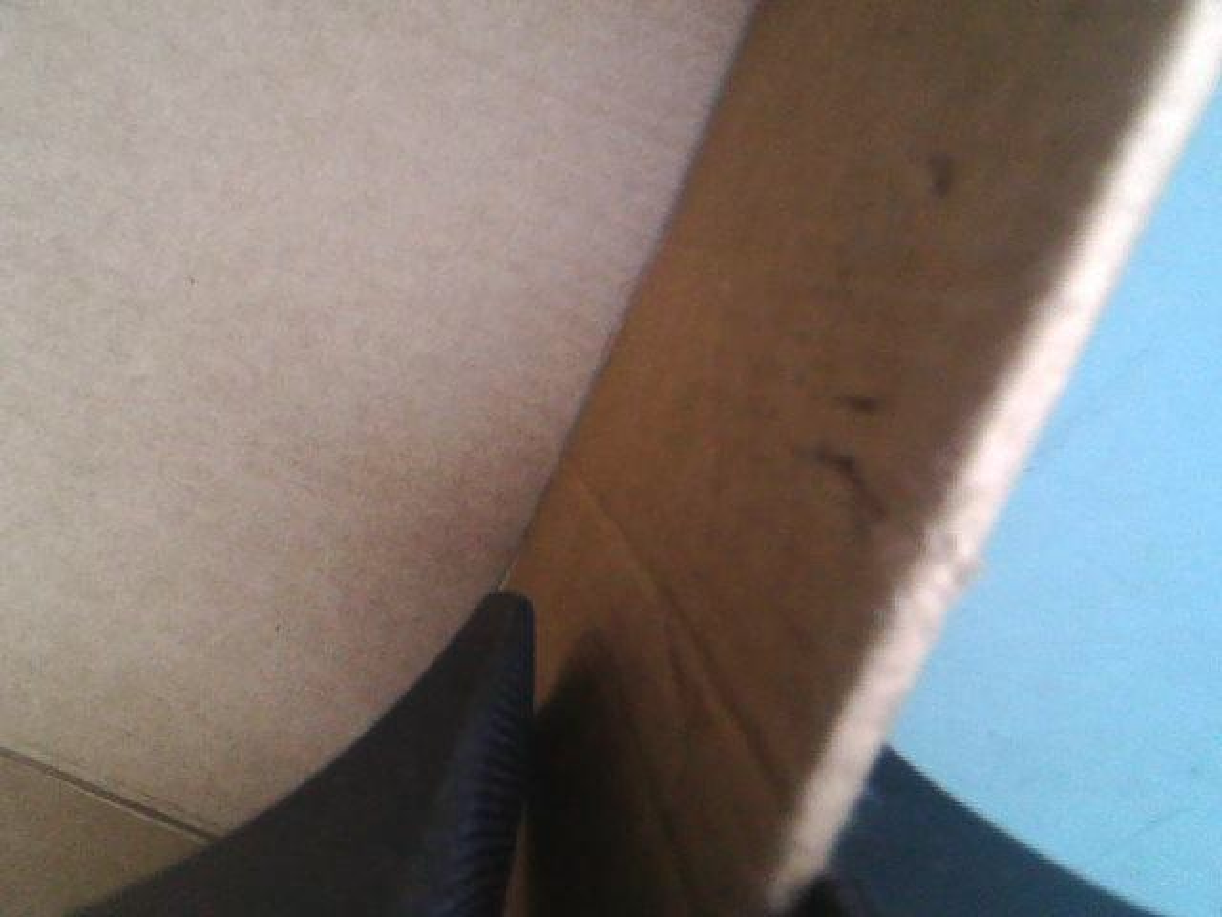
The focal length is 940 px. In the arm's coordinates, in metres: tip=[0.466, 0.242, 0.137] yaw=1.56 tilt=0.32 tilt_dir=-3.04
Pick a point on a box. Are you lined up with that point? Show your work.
Box: at (688, 690)
Spot straight below the gripper: (619, 662)
Error right in the picture ≈ 0.007 m
Error up in the picture ≈ 0.009 m (measured parallel to the ground, though from here the point appears below the landing spot)
Picture right, in the arm's axes = (cos(yaw), sin(yaw)) = (cos(1.56), sin(1.56)) = (0.011, 1.000)
Picture up, in the arm's axes = (-sin(yaw), cos(yaw)) = (-1.000, 0.011)
Move = error right × picture right + error up × picture up = 0.007 × (0.011, 1.000) + 0.009 × (-1.000, 0.011) = (-0.009, 0.007) m
Target = tip + move = (0.466, 0.242) + (-0.009, 0.007) = (0.457, 0.249) m
Distance to move = √((-0.009)² + 0.007²) = 0.011 m
Lined up (within 0.02 m)? 0.011 < 0.02, so yes
